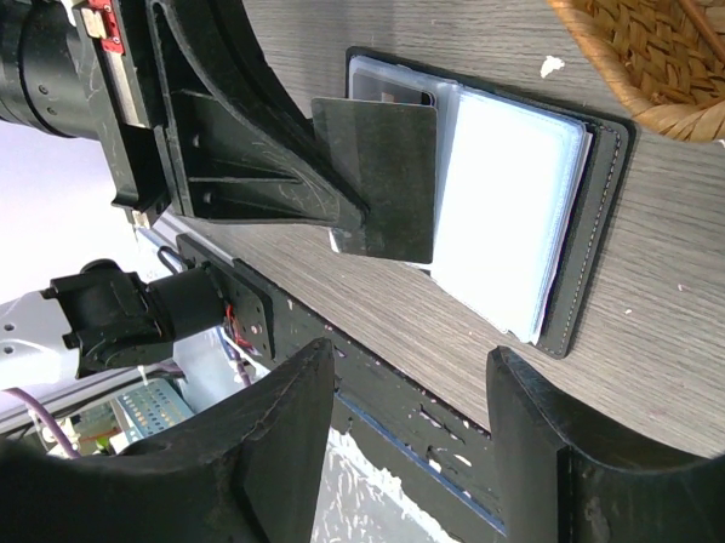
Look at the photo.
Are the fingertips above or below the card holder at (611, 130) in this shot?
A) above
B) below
B
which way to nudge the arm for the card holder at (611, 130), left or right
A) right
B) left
A
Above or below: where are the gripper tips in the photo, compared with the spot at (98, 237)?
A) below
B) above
A
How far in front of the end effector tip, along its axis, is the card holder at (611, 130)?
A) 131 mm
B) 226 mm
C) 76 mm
C
